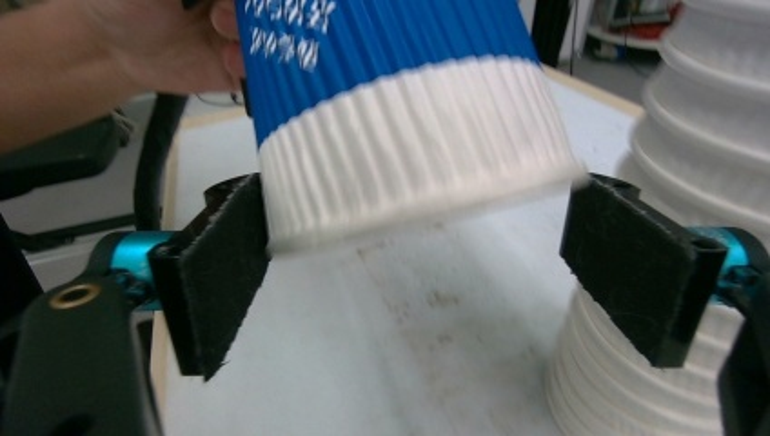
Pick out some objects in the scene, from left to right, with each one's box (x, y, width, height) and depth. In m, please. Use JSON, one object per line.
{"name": "white ribbed plastic container", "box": [547, 289, 196, 145], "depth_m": 0.164}
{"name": "white ribbed plastic container", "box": [617, 156, 153, 91], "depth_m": 0.112}
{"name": "white ribbed plastic container", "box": [632, 116, 138, 115], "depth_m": 0.102}
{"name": "white ribbed plastic container", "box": [643, 51, 127, 114], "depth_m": 0.100}

